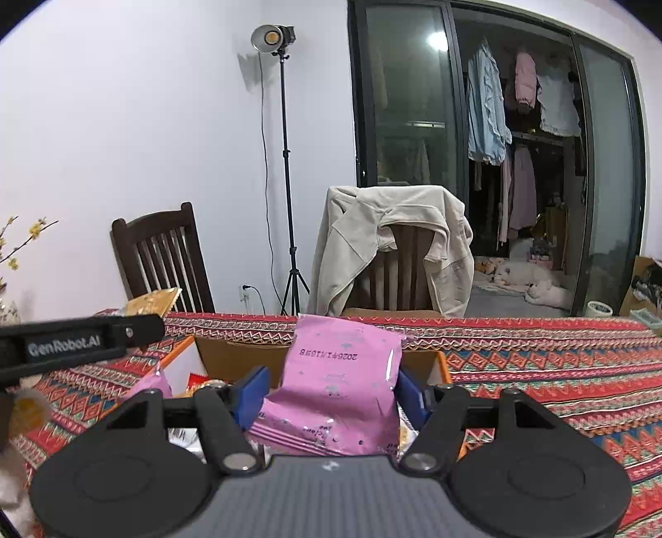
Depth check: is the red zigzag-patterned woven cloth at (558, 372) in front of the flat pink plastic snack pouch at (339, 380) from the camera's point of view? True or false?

false

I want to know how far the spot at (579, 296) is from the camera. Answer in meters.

From where the picture was taken, the spot at (579, 296) is about 1.785 meters away.

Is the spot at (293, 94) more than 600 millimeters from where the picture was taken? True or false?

true

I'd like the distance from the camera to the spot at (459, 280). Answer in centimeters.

The range from the camera to the spot at (459, 280) is 101.7 centimeters.

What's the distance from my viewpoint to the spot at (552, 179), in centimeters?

The spot at (552, 179) lies at roughly 270.2 centimeters from the camera.

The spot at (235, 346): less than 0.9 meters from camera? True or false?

true

